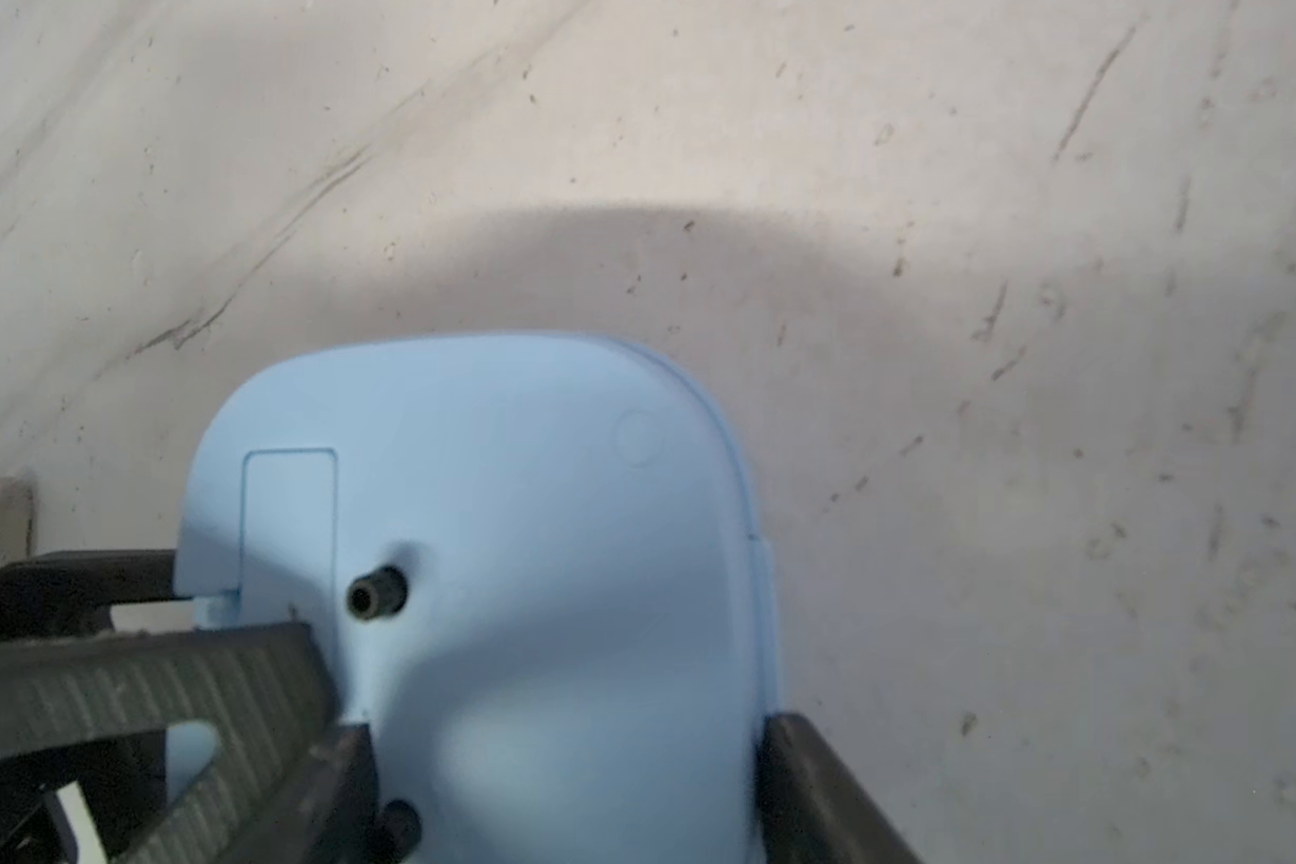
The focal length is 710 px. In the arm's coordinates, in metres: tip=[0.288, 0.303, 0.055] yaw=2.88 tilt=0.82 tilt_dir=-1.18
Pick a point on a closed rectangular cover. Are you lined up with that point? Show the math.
Closed rectangular cover: pixel (291, 504)
Spot straight below the gripper: (564, 757)
Offset right in the picture: about -0.038 m
Offset up in the picture: about 0.031 m
Picture right, in the arm's axes = (cos(yaw), sin(yaw)) = (cos(2.88), sin(2.88)) = (-0.966, 0.259)
Picture up, in the arm's axes = (-sin(yaw), cos(yaw)) = (-0.259, -0.966)
Move = offset right * picture right + offset up * picture up = -0.038 * (-0.966, 0.259) + 0.031 * (-0.259, -0.966) = (0.029, -0.040) m
New position = tip + move = (0.288, 0.303) + (0.029, -0.040) = (0.317, 0.263) m
Length of the move = sqrt(0.029^2 + (-0.040)^2) = 0.049 m
Lined up (within 0.02 m)? 0.049 >= 0.02, so no
